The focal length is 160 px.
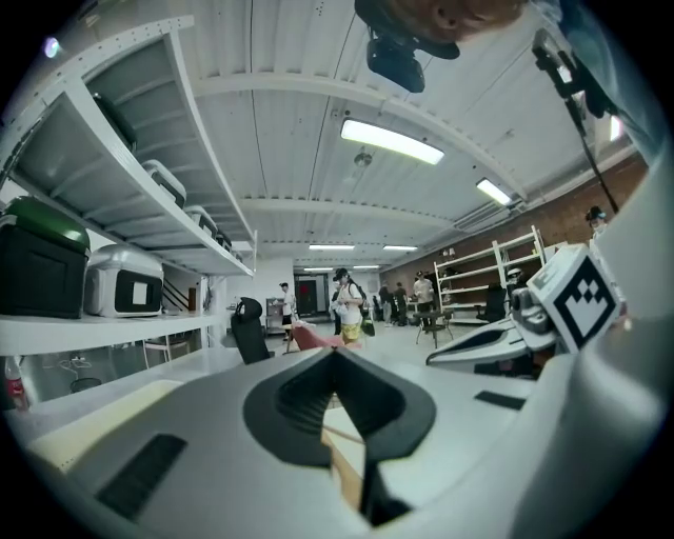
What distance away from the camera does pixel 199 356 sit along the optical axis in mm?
1079

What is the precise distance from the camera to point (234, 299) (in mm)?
4425

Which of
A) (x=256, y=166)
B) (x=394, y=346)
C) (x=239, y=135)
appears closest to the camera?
(x=239, y=135)

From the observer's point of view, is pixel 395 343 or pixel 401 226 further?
pixel 401 226

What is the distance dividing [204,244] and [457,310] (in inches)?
219.72

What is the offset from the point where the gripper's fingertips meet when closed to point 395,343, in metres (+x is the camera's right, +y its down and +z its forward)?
(1.289, 1.570, 3.067)

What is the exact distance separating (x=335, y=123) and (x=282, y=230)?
2727 mm

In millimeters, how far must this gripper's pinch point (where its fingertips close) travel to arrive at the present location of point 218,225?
1725

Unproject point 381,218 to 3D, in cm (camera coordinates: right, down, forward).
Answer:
(96.7, -109.8, 321.2)

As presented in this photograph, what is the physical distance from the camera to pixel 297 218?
325.1cm

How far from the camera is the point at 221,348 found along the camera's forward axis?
1391mm

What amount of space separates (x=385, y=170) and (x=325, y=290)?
374.6cm

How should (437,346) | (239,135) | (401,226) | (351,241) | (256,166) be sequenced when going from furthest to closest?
1. (351,241)
2. (401,226)
3. (437,346)
4. (256,166)
5. (239,135)

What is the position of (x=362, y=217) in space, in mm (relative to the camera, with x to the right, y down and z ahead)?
(591, -1174, 3408)

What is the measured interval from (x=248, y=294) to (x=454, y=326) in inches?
240.00

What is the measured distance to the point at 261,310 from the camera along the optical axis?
124.8cm

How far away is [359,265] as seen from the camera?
5.069 meters

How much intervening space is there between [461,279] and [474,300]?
2.430 feet

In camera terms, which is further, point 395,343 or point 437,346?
point 395,343

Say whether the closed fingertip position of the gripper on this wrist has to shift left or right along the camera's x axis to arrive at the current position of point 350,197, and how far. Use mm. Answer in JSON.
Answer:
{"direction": "right", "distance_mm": 244}

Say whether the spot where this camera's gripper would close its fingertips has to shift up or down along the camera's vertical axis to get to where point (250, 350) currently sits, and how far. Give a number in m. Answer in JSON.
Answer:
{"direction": "down", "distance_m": 0.481}

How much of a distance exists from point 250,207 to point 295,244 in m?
2.104

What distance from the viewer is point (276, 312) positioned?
4.832 metres

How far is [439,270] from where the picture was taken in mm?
4445

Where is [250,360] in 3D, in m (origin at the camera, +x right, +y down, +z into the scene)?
(-0.553, 0.584, 0.865)

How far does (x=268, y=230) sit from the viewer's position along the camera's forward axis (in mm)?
3588
